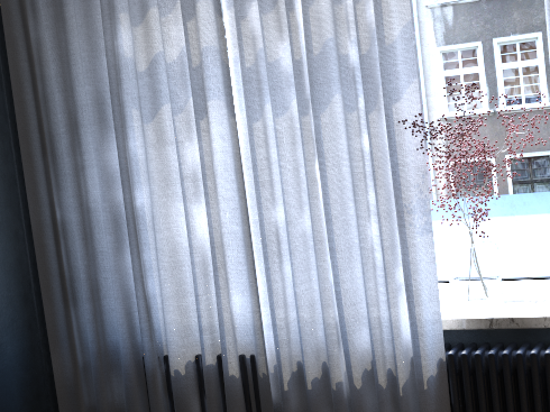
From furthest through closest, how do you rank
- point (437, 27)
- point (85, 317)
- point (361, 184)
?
point (85, 317) → point (437, 27) → point (361, 184)

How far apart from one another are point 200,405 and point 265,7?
4.89ft

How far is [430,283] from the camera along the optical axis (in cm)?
327

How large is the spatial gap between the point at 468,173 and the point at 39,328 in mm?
1909

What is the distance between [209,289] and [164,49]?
881 millimetres

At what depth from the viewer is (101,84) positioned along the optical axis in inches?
147

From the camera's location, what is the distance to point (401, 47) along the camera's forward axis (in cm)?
319

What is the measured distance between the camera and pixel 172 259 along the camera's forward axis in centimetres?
369

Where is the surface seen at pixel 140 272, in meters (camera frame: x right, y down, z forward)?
(-0.50, 0.25, 3.74)

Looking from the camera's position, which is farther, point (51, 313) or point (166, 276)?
point (51, 313)

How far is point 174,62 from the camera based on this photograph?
3575 millimetres

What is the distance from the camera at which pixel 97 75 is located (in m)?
3.73

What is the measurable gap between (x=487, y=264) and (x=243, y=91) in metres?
1.03

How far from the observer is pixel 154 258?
3.76 metres

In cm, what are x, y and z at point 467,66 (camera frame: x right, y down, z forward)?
(68, -49, 350)

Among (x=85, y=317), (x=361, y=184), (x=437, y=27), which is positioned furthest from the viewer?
(x=85, y=317)

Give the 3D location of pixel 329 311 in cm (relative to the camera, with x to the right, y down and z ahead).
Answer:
(19, 36, 339)

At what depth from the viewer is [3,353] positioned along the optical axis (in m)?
4.02

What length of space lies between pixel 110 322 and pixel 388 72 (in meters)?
1.50

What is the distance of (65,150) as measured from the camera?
150 inches

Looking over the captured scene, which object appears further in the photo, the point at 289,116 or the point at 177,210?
the point at 177,210

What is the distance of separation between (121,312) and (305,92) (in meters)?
1.14
